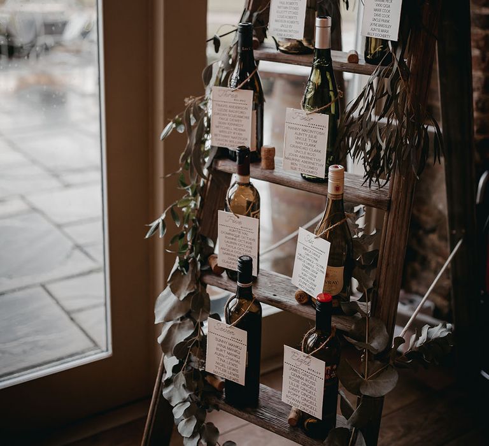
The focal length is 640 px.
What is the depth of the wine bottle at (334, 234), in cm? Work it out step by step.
Opposite edges: (330, 166), (344, 301)
Actual size ≈ 30.1 cm
Size in pixels = sqrt((344 - 330)^2 + (301 - 166)^2) = 136 px
Depth = focal length * actual size / size in pixels = 640 * 30.1 / 136 = 141.6 cm
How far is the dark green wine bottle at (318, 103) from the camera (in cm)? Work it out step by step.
Opposite edges: (320, 16), (320, 182)
Actual size ≈ 36.4 cm
Size in pixels = 182 - 16 = 166 px
Depth = focal length * actual size / size in pixels = 640 * 36.4 / 166 = 140.3 cm
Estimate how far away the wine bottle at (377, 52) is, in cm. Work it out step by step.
Opposite edges: (376, 38), (376, 65)
Actual size ≈ 5.7 cm
Size in pixels = 65 - 38 = 27 px
Depth = focal length * actual size / size in pixels = 640 * 5.7 / 27 = 135.1 cm
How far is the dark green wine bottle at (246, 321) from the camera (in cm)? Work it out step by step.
Opposite edges: (243, 255), (243, 408)
Actual size ≈ 35.9 cm
Size in pixels = 408 - 255 = 153 px
Depth = focal length * actual size / size in pixels = 640 * 35.9 / 153 = 150.2 cm
